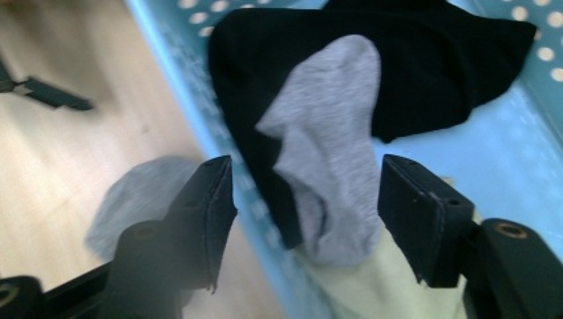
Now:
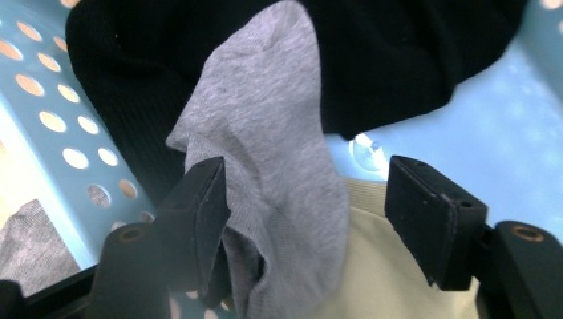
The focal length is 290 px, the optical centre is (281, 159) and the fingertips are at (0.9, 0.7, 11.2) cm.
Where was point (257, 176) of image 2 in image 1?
[325, 159]
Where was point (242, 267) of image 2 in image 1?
[311, 222]
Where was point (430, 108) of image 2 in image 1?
[451, 124]
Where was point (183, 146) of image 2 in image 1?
[273, 131]
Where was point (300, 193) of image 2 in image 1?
[351, 177]
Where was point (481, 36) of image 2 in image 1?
[493, 75]
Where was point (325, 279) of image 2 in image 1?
[367, 243]
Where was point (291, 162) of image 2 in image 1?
[347, 153]
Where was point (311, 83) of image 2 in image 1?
[371, 95]
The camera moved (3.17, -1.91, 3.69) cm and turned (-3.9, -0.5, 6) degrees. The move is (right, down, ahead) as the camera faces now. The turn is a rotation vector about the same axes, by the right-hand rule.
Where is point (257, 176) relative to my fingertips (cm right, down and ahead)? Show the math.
In image 1: (325, 159)
Lens distortion: small
Corrected for the turn = (325, 159) rotated by (3.9, 0.5, -6) degrees = (326, 134)
Parallax in x = 326 - 257 = 69 px
Pixels from centre = 326 - 281 = 45 px
Depth = (focal length * move right - pixels from centre * move ahead) / parallax = (290 * 3.17 - 45 * 3.69) / 69 = (919.3 - 166.05) / 69 = 753.25 / 69 = 10.9 cm
Right of the camera = (x - centre x) * depth / focal length = (257 - 281) * 10.9 / 290 = -0.9 cm
Down from the camera = (y - centre y) * depth / focal length = (176 - 159) * 10.9 / 290 = 0.6 cm
From the fingertips = (right, down, depth) - fingertips = (-0.9, 0.6, 10.9) - (0.9, 0.7, 11.2) = (-1.8, -0.1, -0.3) cm
Between the fingers? yes
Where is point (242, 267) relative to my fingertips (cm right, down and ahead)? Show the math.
In image 1: (311, 222)
Lens distortion: small
Corrected for the turn = (311, 222) rotated by (3.9, 0.5, -6) degrees = (319, 198)
Parallax in x = 319 - 242 = 77 px
Pixels from centre = 319 - 281 = 38 px
Depth = (focal length * move right - pixels from centre * move ahead) / parallax = (290 * 3.17 - 38 * 3.69) / 77 = (919.3 - 140.22) / 77 = 779.08 / 77 = 10.1 cm
Right of the camera = (x - centre x) * depth / focal length = (242 - 281) * 10.1 / 290 = -1.4 cm
Down from the camera = (y - centre y) * depth / focal length = (267 - 159) * 10.1 / 290 = 3.8 cm
From the fingertips = (right, down, depth) - fingertips = (-1.4, 3.8, 10.1) - (0.9, 0.7, 11.2) = (-2.3, 3.1, -1.1) cm
Between the fingers? no
